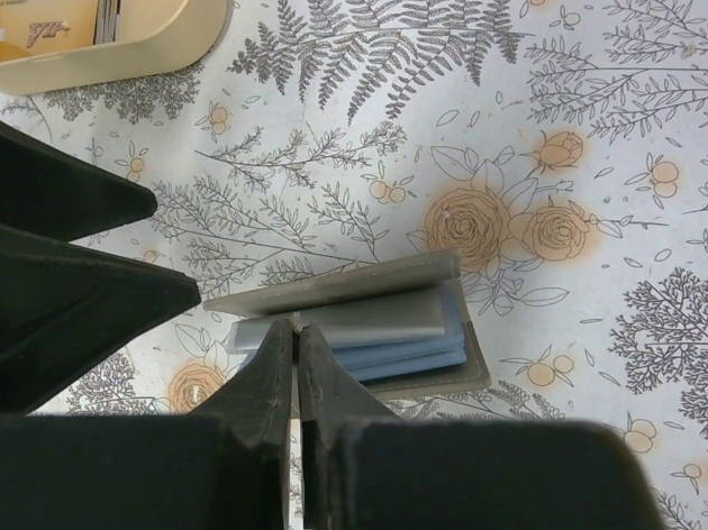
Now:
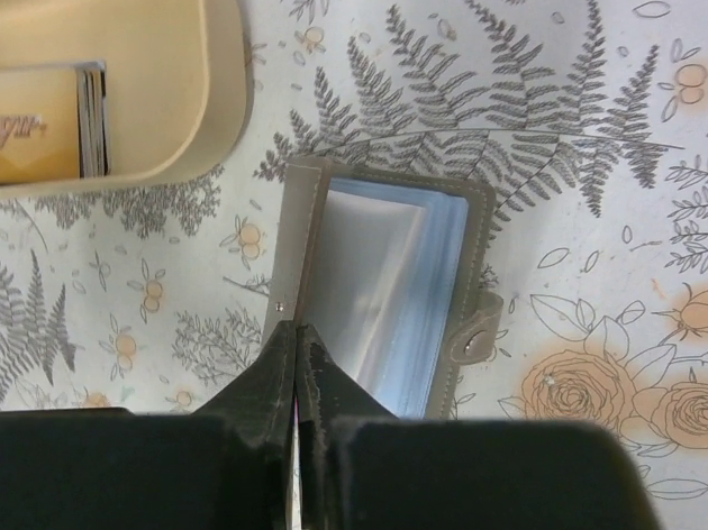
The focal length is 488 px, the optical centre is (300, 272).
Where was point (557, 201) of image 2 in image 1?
[450, 76]
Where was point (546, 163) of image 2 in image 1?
[441, 49]
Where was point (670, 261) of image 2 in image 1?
[530, 115]
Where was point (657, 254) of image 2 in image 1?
[521, 110]
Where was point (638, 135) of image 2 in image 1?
[504, 27]
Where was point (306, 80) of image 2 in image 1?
[272, 0]
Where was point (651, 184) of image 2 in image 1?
[514, 61]
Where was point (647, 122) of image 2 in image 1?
[510, 19]
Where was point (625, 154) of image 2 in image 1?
[495, 40]
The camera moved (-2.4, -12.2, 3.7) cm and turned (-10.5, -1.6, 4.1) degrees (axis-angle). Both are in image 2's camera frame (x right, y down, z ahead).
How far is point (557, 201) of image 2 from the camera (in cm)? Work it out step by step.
Match in image 1: (450, 76)
Lens distortion: small
Corrected for the turn = (450, 76) rotated by (10.5, 1.6, -4.1) degrees = (462, -52)
Disparity in y = -52 - 201 = -253 px
Pixels from centre = -52 - 272 = -324 px
Depth = (focal length × move down - pixels from centre × move ahead) / disparity = (488 × (-12.2) - (-324) × 3.7) / (-253) = (-5953.6 - (-1198.8)) / (-253) = -4754.8 / (-253) = 18.8 cm
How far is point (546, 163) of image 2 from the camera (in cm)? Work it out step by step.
Match in image 1: (441, 49)
Lens distortion: small
Corrected for the turn = (441, 49) rotated by (10.5, 1.6, -4.1) degrees = (451, -85)
Disparity in y = -85 - 163 = -248 px
Pixels from centre = -85 - 272 = -357 px
Depth = (focal length × move down - pixels from centre × move ahead) / disparity = (488 × (-12.2) - (-357) × 3.7) / (-248) = (-5953.6 - (-1320.9)) / (-248) = -4632.7 / (-248) = 18.7 cm
